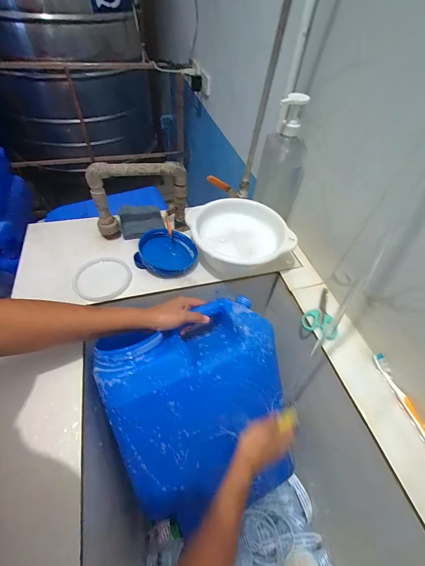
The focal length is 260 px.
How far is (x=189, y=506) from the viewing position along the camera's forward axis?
43.8cm

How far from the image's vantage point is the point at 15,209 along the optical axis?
3.501ft

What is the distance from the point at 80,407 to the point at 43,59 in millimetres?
1677

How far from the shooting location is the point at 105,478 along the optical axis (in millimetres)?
412

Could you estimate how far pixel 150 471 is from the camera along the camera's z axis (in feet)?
1.349

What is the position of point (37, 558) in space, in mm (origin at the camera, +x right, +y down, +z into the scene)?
(-194, 305, 284)

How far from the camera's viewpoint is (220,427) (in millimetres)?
441

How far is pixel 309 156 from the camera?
1.784ft

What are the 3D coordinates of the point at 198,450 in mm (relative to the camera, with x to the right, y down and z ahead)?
(-24, 279, 428)

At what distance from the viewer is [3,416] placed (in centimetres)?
36.4

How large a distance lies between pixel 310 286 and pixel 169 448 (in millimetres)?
412

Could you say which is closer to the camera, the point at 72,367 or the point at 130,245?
the point at 72,367

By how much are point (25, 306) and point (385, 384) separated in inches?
22.51

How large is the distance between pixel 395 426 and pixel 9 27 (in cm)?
209.3

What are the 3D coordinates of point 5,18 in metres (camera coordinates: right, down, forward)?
(-0.983, -1.256, 1.219)

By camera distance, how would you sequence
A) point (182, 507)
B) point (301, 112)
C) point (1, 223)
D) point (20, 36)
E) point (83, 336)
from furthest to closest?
point (20, 36) → point (1, 223) → point (301, 112) → point (182, 507) → point (83, 336)

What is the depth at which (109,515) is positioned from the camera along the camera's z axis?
0.393 m

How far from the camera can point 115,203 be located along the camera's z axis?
951 mm

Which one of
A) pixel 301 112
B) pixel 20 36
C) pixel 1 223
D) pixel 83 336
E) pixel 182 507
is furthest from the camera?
pixel 20 36

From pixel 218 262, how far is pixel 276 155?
0.282m

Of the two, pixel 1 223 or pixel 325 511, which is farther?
pixel 1 223

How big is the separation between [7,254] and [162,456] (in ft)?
4.002

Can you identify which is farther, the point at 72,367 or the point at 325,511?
the point at 325,511
